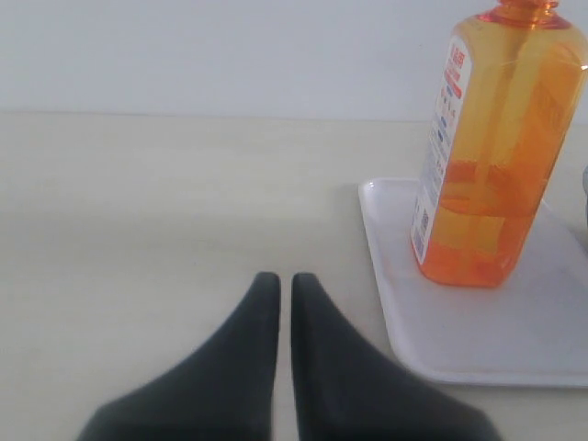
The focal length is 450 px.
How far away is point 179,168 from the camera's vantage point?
540 millimetres

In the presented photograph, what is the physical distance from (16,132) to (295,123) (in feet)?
1.231

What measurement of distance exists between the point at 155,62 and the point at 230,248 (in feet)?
1.034

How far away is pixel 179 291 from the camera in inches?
14.68

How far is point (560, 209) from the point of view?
0.479 meters

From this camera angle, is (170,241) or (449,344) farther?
(170,241)

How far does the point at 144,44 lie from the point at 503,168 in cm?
46.4

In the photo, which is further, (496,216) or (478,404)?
(496,216)

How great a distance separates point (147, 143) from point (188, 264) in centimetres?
24.8

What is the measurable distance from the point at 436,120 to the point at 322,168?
0.636ft

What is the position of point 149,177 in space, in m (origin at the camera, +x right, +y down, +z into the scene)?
(-0.163, -0.026, 0.520)

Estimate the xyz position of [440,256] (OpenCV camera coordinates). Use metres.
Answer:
(0.124, 0.047, 0.379)

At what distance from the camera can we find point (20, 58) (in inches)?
23.41

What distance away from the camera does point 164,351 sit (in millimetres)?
324

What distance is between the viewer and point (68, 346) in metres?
0.327

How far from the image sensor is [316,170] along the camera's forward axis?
542mm

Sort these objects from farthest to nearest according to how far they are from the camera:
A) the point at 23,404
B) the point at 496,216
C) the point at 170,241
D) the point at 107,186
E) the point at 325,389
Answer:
the point at 107,186, the point at 170,241, the point at 496,216, the point at 23,404, the point at 325,389

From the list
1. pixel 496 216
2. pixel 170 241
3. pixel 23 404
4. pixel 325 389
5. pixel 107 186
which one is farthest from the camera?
pixel 107 186

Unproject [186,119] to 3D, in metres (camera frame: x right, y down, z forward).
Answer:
(-0.152, -0.116, 0.653)

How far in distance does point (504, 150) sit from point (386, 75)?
0.325 metres

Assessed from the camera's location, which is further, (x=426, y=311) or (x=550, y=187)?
(x=550, y=187)

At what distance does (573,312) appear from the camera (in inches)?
14.32

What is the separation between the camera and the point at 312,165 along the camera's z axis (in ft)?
1.812
